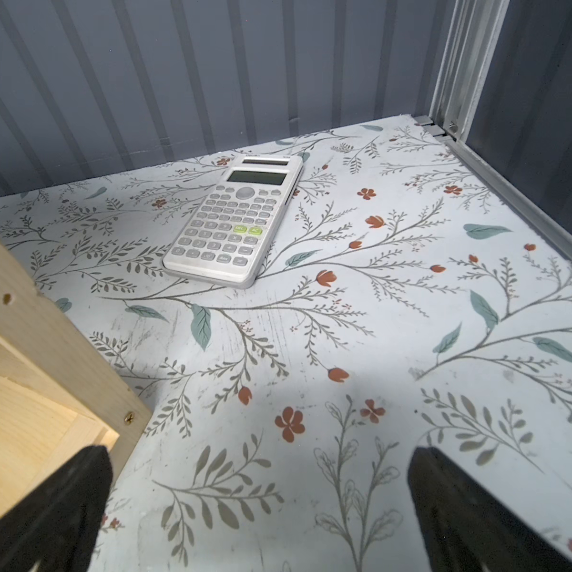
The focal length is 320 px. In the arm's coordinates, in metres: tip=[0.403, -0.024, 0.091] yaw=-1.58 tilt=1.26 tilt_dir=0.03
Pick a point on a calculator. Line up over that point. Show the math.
Calculator: at (217, 251)
Where the gripper would land: (285, 524)
Offset right in the picture: about -0.048 m
Offset up in the picture: about 0.172 m
Picture right, in the arm's axes = (cos(yaw), sin(yaw)) = (cos(-1.58), sin(-1.58)) = (-0.009, -1.000)
Picture up, in the arm's axes = (-sin(yaw), cos(yaw)) = (1.000, -0.009)
Move = offset right * picture right + offset up * picture up = -0.048 * (-0.009, -1.000) + 0.172 * (1.000, -0.009) = (0.172, 0.046) m
New position = tip + move = (0.403, -0.024) + (0.172, 0.046) = (0.575, 0.022) m
Distance to move = sqrt(0.172^2 + 0.046^2) = 0.178 m
Already lined up (within 0.02 m)? 0.178 >= 0.02, so no
